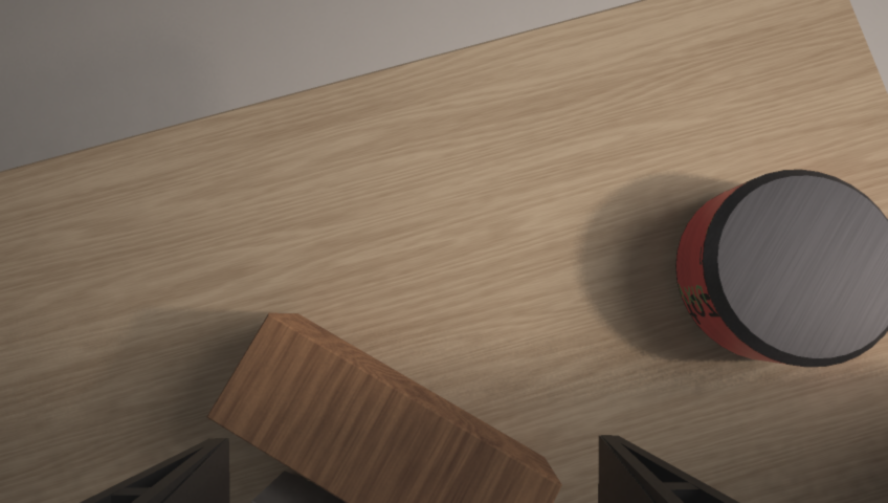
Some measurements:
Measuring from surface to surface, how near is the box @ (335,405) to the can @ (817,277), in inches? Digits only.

3.8

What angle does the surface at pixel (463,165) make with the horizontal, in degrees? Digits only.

0

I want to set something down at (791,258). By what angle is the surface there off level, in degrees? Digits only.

0

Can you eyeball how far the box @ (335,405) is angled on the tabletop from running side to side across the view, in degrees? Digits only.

29

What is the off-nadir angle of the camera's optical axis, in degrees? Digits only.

7

